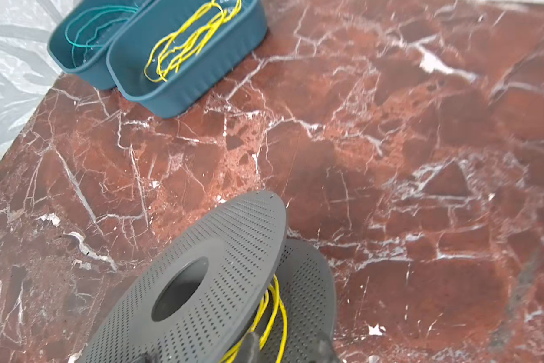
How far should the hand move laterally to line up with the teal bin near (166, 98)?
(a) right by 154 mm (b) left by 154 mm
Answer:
b
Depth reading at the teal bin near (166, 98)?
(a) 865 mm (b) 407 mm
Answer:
b
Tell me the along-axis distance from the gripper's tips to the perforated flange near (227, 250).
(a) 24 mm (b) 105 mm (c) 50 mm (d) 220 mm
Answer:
b
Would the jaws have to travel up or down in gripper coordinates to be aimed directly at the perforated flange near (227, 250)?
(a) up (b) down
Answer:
b
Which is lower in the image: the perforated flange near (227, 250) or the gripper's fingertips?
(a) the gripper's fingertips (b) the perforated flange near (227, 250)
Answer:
a
